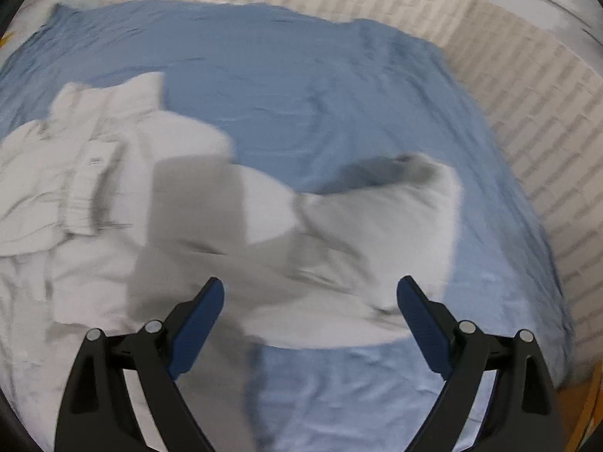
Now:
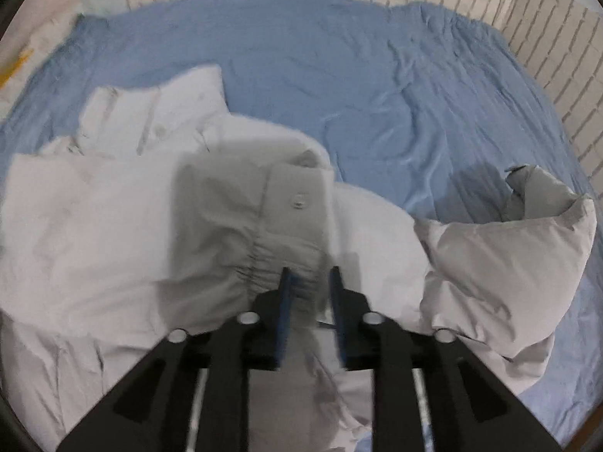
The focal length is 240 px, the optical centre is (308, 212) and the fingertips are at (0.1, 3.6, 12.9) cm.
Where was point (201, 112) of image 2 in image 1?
[142, 108]
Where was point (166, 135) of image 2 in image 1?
[114, 124]
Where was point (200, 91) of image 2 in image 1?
[143, 92]
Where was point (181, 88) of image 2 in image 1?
[129, 89]
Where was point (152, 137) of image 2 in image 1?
[105, 125]
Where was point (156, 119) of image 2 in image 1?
[108, 112]
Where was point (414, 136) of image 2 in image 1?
[312, 133]
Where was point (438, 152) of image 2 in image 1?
[332, 147]
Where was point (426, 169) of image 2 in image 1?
[316, 158]
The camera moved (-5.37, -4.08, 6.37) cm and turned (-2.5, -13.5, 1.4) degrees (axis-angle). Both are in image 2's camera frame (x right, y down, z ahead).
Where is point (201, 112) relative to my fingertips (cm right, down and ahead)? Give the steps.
Match in image 1: (142, 108)
Lens distortion: too large to triangulate
Depth ≈ 21.1 cm
Right of the camera ≈ -10.9 cm
Down from the camera ≈ -10.2 cm
From the fingertips = (right, down, depth) - fingertips = (-10.9, -10.2, 21.1) - (0.1, 3.6, 12.9) = (-11.0, -13.8, 8.2) cm
Between the fingers? no
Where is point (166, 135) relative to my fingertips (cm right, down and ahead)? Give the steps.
Match in image 1: (114, 124)
Lens distortion: too large to triangulate
Depth ≈ 19.5 cm
Right of the camera ≈ -14.0 cm
Down from the camera ≈ -7.5 cm
From the fingertips = (right, down, depth) - fingertips = (-14.0, -7.5, 19.5) - (0.1, 3.6, 12.9) = (-14.1, -11.1, 6.6) cm
Between the fingers? no
